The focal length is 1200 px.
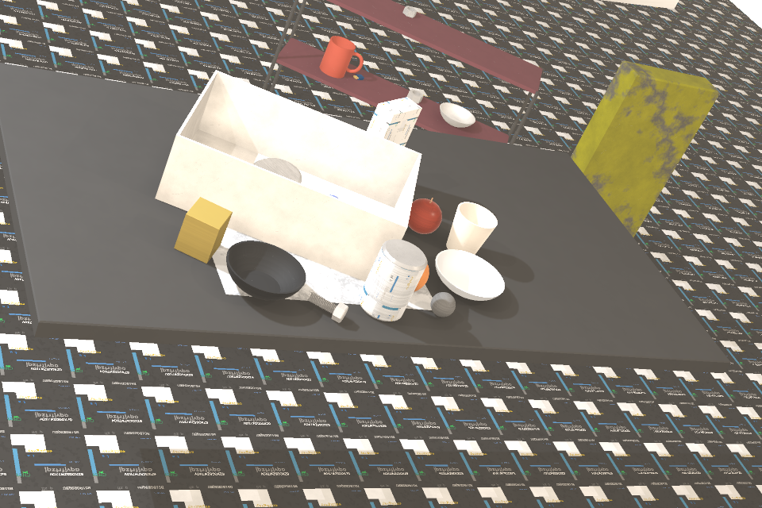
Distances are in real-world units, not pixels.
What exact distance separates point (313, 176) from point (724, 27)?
17.710 feet

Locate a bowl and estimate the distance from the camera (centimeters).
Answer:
(264,270), 183.1 centimeters

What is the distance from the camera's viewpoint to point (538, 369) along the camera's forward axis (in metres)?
3.40

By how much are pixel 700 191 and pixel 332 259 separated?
327.9 centimetres

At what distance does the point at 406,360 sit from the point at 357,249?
4.413 feet

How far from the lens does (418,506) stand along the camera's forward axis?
2.77m

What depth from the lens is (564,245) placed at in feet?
7.46

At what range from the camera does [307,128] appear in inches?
81.88

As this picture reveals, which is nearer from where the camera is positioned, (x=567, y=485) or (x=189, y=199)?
(x=189, y=199)

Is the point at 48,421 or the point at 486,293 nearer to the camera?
the point at 486,293

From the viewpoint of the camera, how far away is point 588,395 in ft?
11.13

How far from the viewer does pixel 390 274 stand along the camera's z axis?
180.3cm

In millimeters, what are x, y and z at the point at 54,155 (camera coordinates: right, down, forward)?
(-510, -154, 1881)

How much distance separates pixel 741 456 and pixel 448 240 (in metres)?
1.73

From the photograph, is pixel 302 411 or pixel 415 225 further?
pixel 302 411

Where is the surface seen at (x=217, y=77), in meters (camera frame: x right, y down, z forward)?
(-0.278, -0.301, 2.049)

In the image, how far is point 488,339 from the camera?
1.92 metres

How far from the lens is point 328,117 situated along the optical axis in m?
2.06
